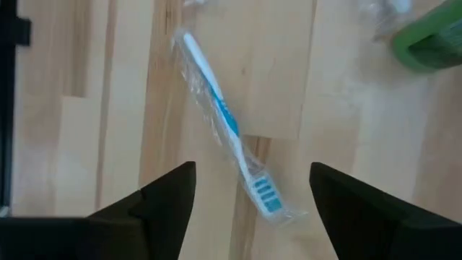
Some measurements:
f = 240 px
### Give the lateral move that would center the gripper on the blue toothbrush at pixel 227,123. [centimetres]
1.4 cm to the left

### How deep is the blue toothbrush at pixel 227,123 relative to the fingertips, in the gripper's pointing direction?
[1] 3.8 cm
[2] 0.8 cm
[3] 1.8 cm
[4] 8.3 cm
[4] 8.3 cm

